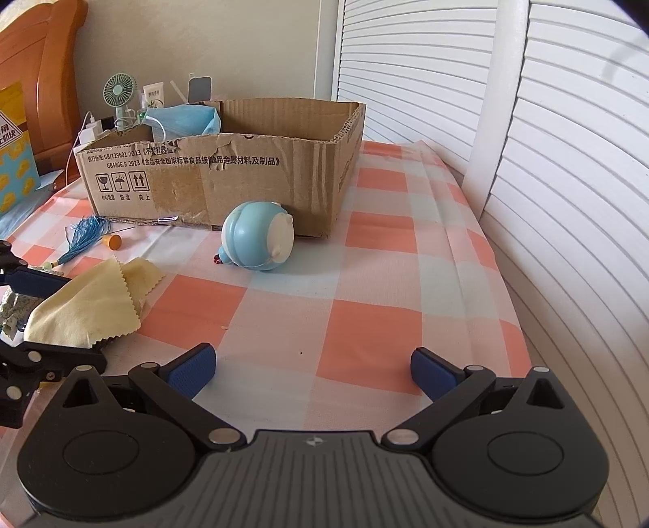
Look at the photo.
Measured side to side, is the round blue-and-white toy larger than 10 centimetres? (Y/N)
N
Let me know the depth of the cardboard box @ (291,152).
18.2 centimetres
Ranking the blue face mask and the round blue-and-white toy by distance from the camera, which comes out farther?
The blue face mask
